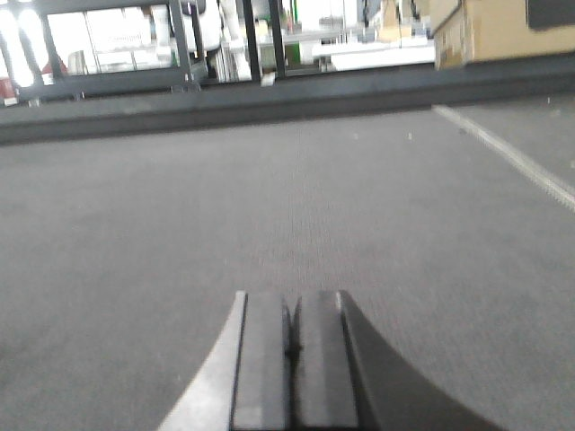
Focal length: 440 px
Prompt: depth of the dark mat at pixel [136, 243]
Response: Approximately 49.2 cm

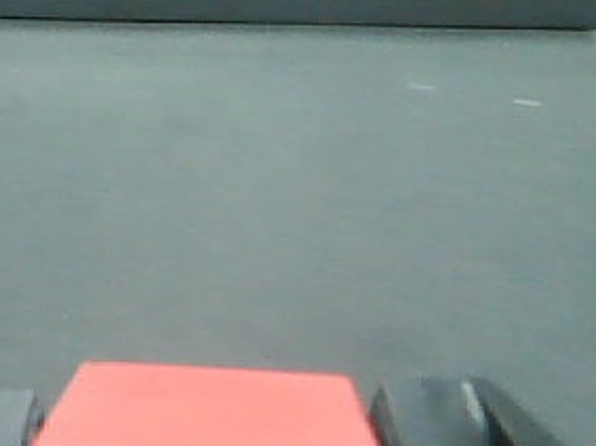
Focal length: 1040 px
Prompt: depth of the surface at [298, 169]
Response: Approximately 79.2 cm

